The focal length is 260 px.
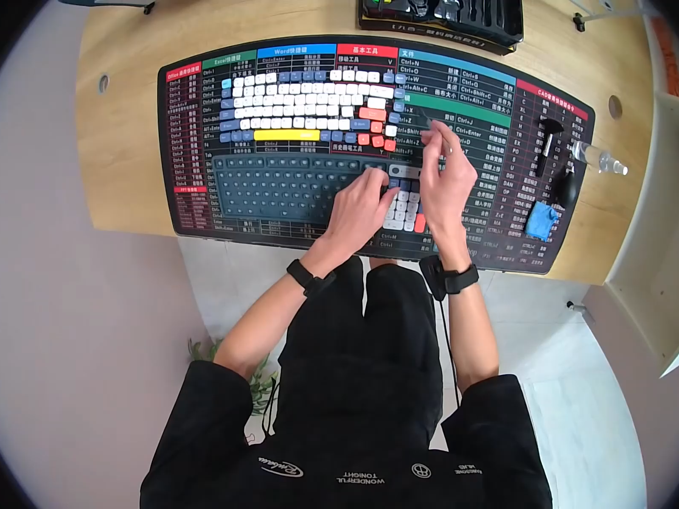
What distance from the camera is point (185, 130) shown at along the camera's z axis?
0.408 metres

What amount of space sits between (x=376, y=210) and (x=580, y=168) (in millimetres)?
434

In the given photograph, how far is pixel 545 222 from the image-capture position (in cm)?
39.6

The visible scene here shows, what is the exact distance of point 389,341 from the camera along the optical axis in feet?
1.694

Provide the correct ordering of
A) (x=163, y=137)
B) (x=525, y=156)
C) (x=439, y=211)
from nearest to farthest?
(x=439, y=211) < (x=525, y=156) < (x=163, y=137)

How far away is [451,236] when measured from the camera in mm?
322

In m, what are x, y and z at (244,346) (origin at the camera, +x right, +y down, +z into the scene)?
(-0.136, 0.129, 0.336)

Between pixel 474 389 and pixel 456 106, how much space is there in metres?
0.438

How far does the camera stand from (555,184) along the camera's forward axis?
36.2 cm

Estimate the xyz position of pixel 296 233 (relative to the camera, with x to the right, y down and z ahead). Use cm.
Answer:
(-8.3, -4.1, 50.2)

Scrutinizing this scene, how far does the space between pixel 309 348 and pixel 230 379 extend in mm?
253

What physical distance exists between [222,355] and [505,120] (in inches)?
23.13

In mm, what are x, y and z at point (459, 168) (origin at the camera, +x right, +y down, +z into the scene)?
(141, -103, 273)

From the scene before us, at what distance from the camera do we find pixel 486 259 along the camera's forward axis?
471mm

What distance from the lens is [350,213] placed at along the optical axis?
36.9cm

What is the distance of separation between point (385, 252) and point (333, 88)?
0.317 metres

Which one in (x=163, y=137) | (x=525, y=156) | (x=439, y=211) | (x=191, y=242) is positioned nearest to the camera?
(x=439, y=211)

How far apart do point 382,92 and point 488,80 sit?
18.1 centimetres

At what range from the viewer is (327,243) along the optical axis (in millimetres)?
388

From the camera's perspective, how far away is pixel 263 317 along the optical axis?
13.88 inches

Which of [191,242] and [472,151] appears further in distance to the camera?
[191,242]

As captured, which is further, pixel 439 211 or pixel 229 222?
pixel 229 222
